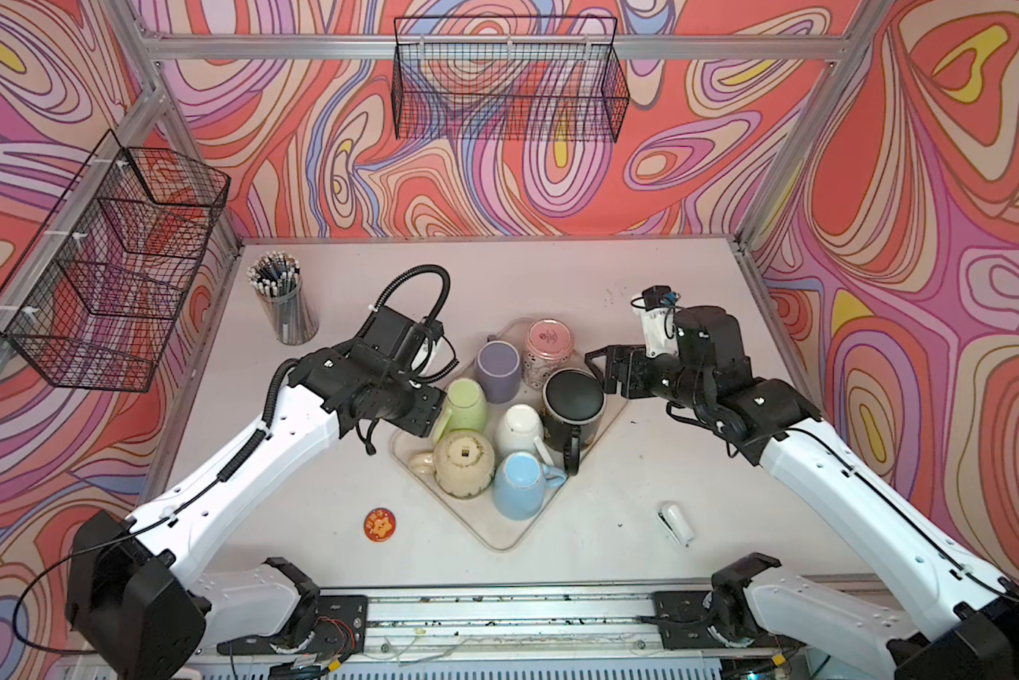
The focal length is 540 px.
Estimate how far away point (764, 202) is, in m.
1.175
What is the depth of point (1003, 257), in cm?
66.3
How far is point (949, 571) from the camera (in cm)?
41.7
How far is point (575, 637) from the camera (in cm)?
74.4
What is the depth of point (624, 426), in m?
0.943
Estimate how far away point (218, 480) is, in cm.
44.7
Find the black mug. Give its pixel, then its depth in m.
(571, 415), 0.826 m
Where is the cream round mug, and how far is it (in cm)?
(462, 463), 80.5 cm
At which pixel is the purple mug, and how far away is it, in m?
(498, 362), 0.929 m
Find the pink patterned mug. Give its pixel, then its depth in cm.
(547, 342), 91.9 cm
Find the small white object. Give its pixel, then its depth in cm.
(670, 513), 81.9 cm
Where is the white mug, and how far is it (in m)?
(520, 428), 0.822 m
